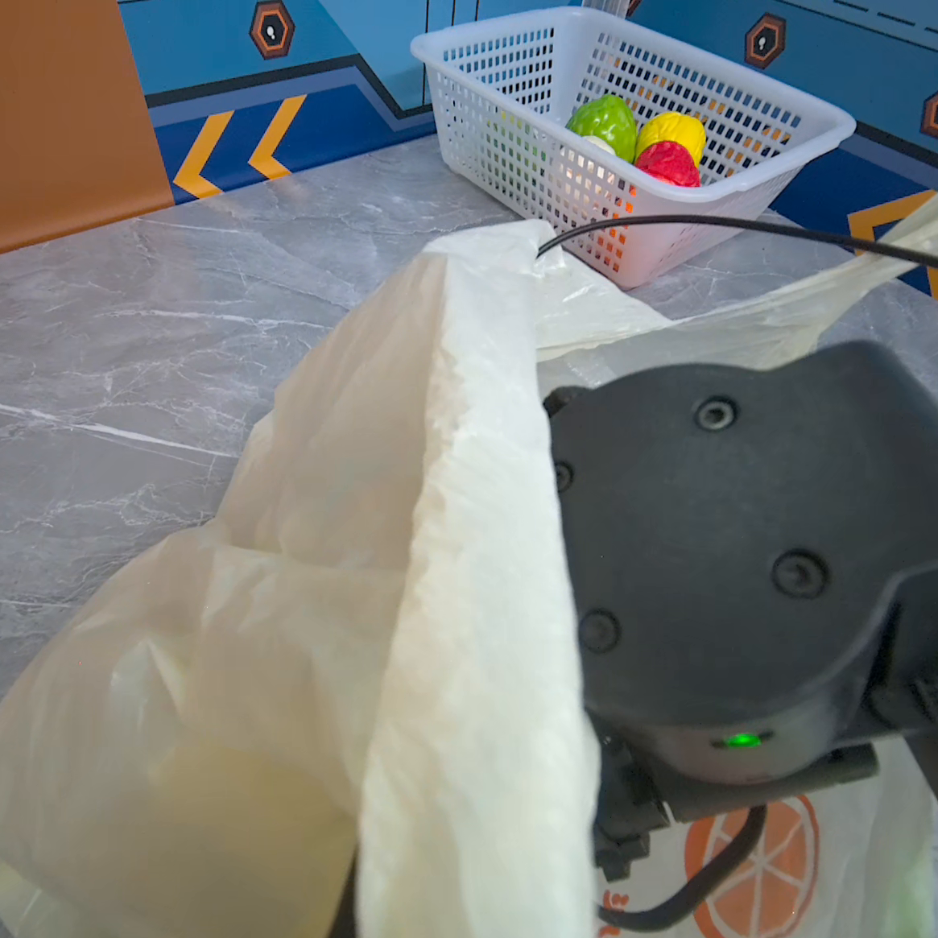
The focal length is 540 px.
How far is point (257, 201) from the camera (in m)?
0.551
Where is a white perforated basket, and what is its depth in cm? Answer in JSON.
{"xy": [514, 68], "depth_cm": 61.8}
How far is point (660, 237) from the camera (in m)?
0.436
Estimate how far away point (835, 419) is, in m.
0.076
